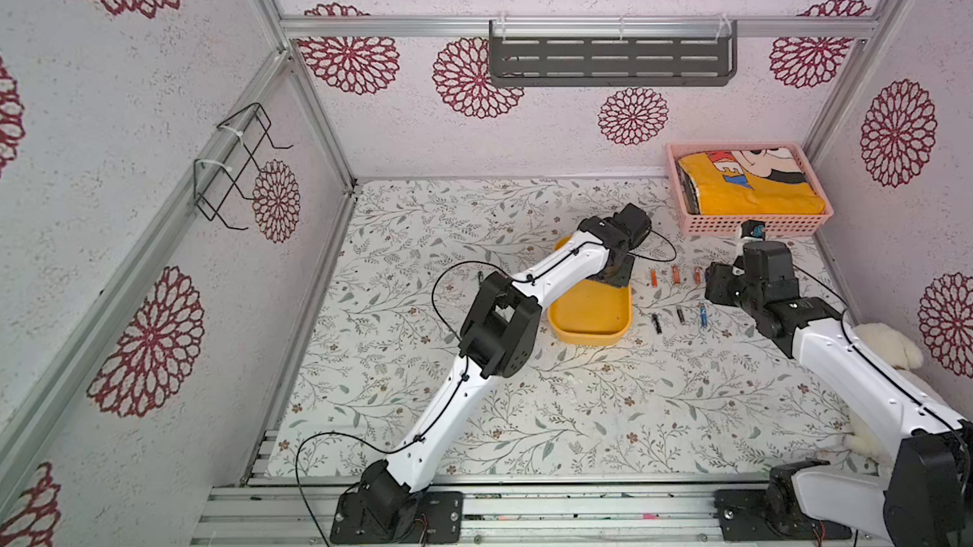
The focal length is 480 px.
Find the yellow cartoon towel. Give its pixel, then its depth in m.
(752, 181), 1.132 m
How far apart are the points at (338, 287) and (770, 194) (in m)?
0.993
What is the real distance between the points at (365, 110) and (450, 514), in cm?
86.0
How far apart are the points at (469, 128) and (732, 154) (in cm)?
65.7
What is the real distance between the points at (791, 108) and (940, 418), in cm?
86.3
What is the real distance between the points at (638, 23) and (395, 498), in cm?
91.5
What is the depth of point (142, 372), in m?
0.654
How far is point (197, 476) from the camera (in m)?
0.741
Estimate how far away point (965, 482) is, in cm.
46.4
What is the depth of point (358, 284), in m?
1.045
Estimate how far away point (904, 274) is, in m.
0.921
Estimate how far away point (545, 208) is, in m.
1.183
